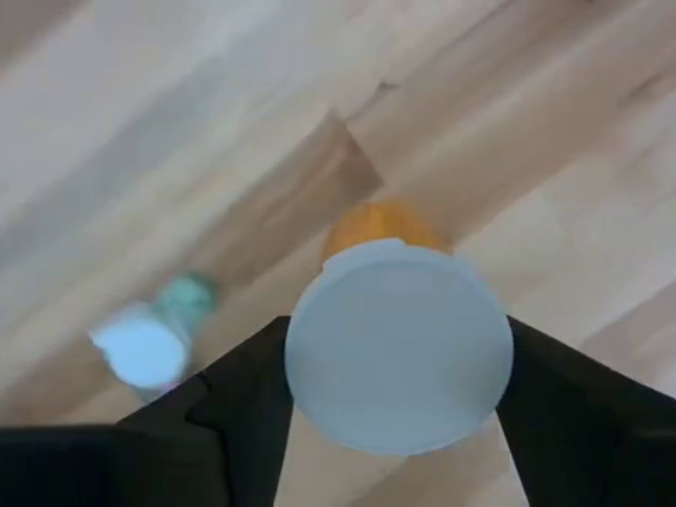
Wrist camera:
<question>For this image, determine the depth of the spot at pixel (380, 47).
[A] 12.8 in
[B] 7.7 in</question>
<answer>B</answer>
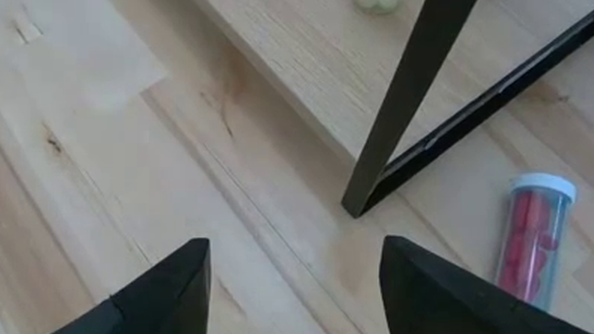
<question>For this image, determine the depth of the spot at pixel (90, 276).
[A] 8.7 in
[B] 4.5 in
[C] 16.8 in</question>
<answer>A</answer>
